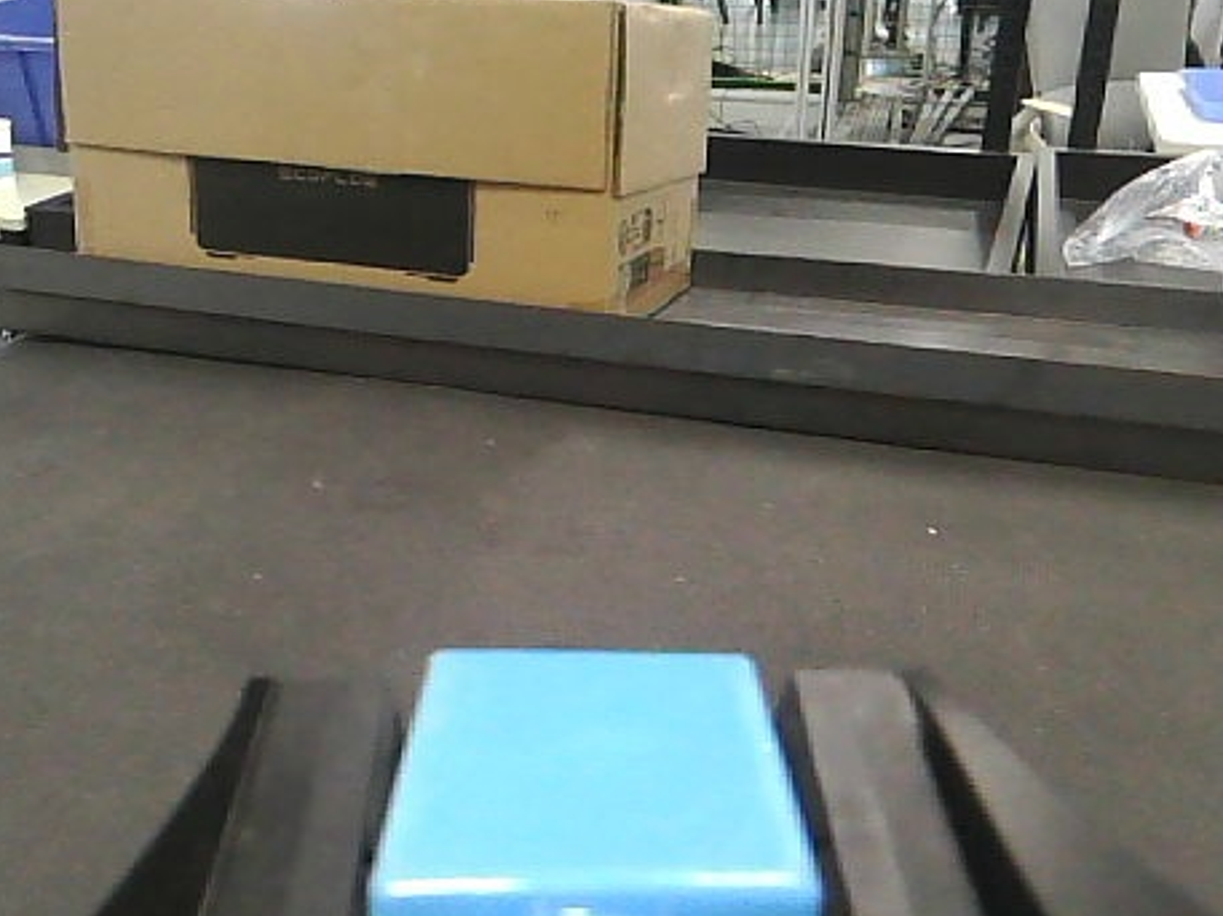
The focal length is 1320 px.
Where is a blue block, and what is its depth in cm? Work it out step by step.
Pixel: (590, 794)
Endpoints: (370, 873), (822, 873)
Apparent size = 822 - 370 = 452 px
Real size ≈ 2.9 cm
Distance = focal length · real size / apparent size = 1320 · 2.9 / 452 = 8.5 cm
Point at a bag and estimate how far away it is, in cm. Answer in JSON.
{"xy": [1216, 218], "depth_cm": 146.8}
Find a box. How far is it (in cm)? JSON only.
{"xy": [373, 81], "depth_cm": 96.8}
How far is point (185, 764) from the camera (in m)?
0.63
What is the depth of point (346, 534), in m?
0.82
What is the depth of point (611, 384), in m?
0.97
